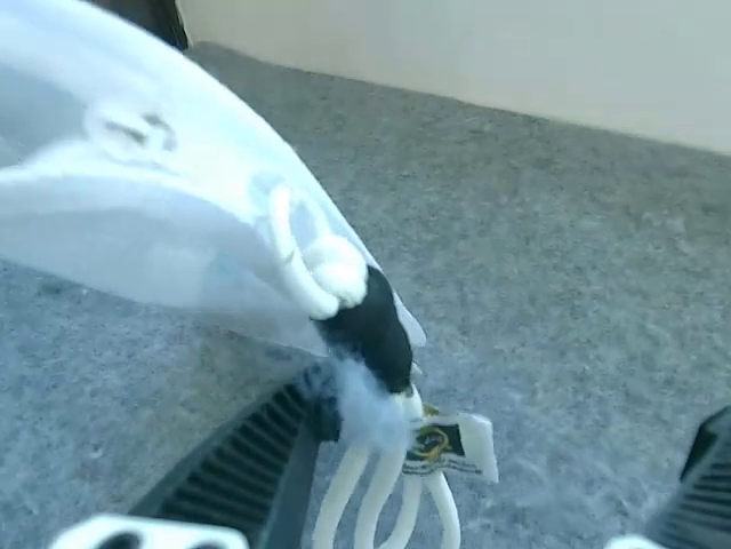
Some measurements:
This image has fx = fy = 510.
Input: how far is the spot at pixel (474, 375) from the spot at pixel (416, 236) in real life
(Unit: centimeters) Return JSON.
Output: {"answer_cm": 11.9}
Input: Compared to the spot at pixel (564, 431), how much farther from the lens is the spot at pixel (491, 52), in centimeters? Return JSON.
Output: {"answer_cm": 20.3}
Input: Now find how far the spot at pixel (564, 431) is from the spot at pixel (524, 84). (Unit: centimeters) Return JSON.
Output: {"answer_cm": 31.1}
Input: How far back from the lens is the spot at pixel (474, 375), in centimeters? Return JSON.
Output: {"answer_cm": 26.0}
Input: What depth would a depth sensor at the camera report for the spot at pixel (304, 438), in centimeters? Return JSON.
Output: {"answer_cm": 10.5}
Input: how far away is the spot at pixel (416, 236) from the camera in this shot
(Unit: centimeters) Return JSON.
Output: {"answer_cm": 34.8}
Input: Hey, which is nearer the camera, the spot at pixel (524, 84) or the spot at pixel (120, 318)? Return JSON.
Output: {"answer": "spot at pixel (120, 318)"}
